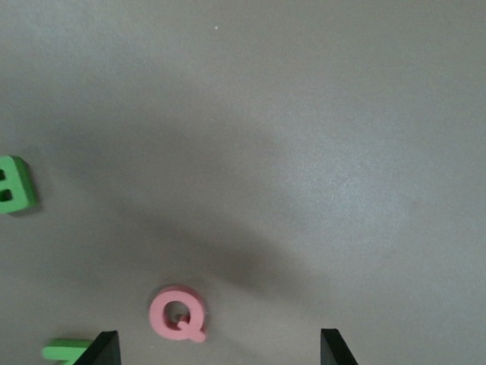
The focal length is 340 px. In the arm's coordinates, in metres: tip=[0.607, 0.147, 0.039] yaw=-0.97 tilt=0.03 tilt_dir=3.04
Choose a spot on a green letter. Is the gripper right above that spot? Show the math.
Green letter: at (9, 193)
Spot straight below the gripper: (226, 299)
Offset right in the image ≈ -0.128 m
Offset up in the image ≈ 0.067 m
Image right, in the arm's axes = (cos(yaw), sin(yaw)) = (cos(-0.97), sin(-0.97)) = (0.565, -0.825)
Image up, in the arm's axes = (-sin(yaw), cos(yaw)) = (0.825, 0.565)
Move = offset right × image right + offset up × image up = -0.128 × (0.565, -0.825) + 0.067 × (0.825, 0.565) = (-0.017, 0.143) m
Target = tip + move = (0.607, 0.147) + (-0.017, 0.143) = (0.590, 0.290) m
Length of the move = √((-0.017)² + 0.143²) = 0.144 m
Lined up (within 0.02 m)? 0.144 ≥ 0.02, so no
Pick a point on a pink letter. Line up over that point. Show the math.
Pink letter: at (189, 327)
Spot straight below the gripper: (226, 299)
Offset right in the image ≈ -0.022 m
Offset up in the image ≈ -0.015 m
Image right, in the arm's axes = (cos(yaw), sin(yaw)) = (cos(-0.97), sin(-0.97)) = (0.565, -0.825)
Image up, in the arm's axes = (-sin(yaw), cos(yaw)) = (0.825, 0.565)
Move = offset right × image right + offset up × image up = -0.022 × (0.565, -0.825) + (-0.015) × (0.825, 0.565) = (-0.025, 0.010) m
Target = tip + move = (0.607, 0.147) + (-0.025, 0.010) = (0.582, 0.157) m
Length of the move = √((-0.025)² + 0.010²) = 0.027 m
Already lined up (within 0.02 m)? 0.027 ≥ 0.02, so no
